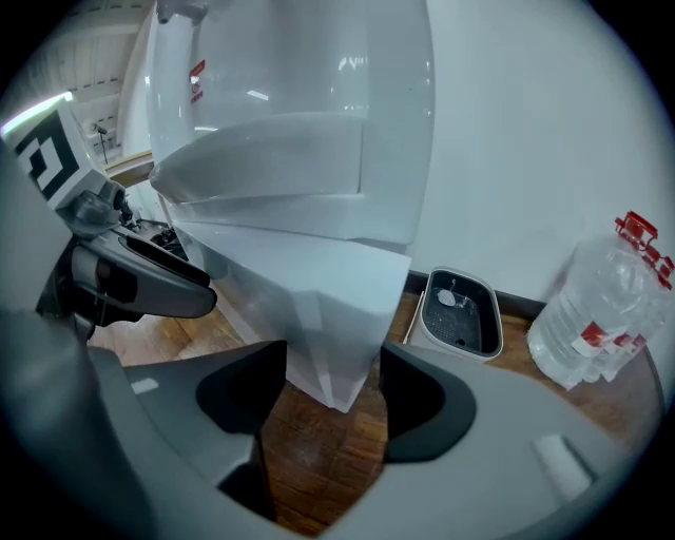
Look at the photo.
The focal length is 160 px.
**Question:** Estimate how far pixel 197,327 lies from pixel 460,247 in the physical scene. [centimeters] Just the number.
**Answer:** 87.6

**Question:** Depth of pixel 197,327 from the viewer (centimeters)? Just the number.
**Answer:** 42.3

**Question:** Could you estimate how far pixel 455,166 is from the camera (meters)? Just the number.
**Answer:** 0.294

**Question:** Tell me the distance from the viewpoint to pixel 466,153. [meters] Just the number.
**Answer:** 0.266

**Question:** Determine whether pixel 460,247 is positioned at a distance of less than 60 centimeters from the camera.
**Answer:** Yes

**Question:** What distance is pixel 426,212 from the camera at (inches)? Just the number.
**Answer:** 15.0

